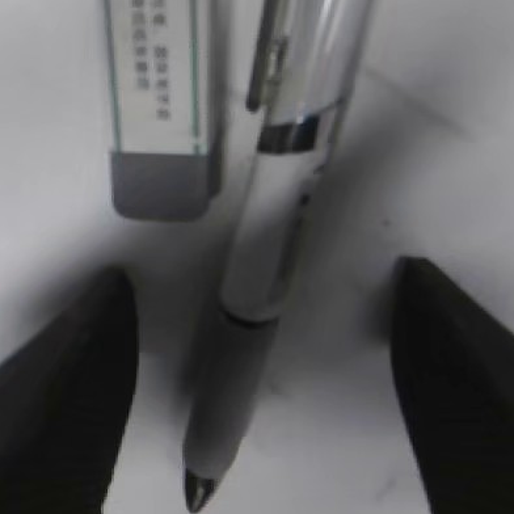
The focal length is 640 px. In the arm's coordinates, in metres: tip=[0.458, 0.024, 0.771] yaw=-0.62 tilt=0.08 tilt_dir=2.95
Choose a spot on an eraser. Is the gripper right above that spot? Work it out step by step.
Eraser: pixel (156, 49)
Going straight down, the gripper lands at: (267, 316)
Offset right in the picture ≈ -0.016 m
Offset up in the picture ≈ 0.053 m
Picture right, in the arm's axes = (cos(yaw), sin(yaw)) = (cos(-0.62), sin(-0.62)) = (0.814, -0.581)
Picture up, in the arm's axes = (-sin(yaw), cos(yaw)) = (0.581, 0.814)
Move = offset right × picture right + offset up × picture up = -0.016 × (0.814, -0.581) + 0.053 × (0.581, 0.814) = (0.018, 0.052) m
Target = tip + move = (0.458, 0.024) + (0.018, 0.052) = (0.476, 0.076) m
Length of the move = √(0.018² + 0.052²) = 0.055 m
Lined up (within 0.02 m)? 0.055 ≥ 0.02, so no
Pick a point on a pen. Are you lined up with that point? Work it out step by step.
Pen: pixel (272, 232)
Going straight down, the gripper lands at: (267, 316)
Offset right in the picture ≈ 0.002 m
Offset up in the picture ≈ 0.022 m
Picture right, in the arm's axes = (cos(yaw), sin(yaw)) = (cos(-0.62), sin(-0.62)) = (0.814, -0.581)
Picture up, in the arm's axes = (-sin(yaw), cos(yaw)) = (0.581, 0.814)
Move = offset right × picture right + offset up × picture up = 0.002 × (0.814, -0.581) + 0.022 × (0.581, 0.814) = (0.014, 0.017) m
Target = tip + move = (0.458, 0.024) + (0.014, 0.017) = (0.472, 0.041) m
Length of the move = √(0.014² + 0.017²) = 0.022 m
Lined up (within 0.02 m)? 0.022 ≥ 0.02, so no
